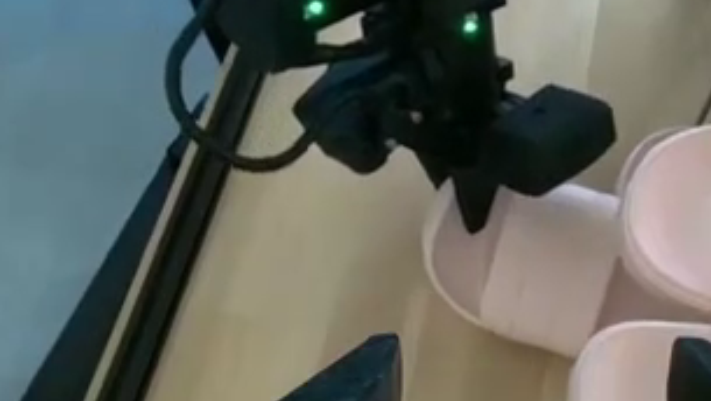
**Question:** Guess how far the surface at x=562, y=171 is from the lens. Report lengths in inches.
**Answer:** 14.1 in

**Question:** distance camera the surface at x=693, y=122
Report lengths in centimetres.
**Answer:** 52.6 cm

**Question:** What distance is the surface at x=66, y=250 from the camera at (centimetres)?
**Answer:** 154.5 cm

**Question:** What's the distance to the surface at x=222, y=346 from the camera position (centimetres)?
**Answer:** 49.6 cm

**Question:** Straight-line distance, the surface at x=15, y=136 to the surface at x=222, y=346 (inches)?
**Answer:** 54.2 in

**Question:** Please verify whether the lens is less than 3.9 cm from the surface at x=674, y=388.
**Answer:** Nope

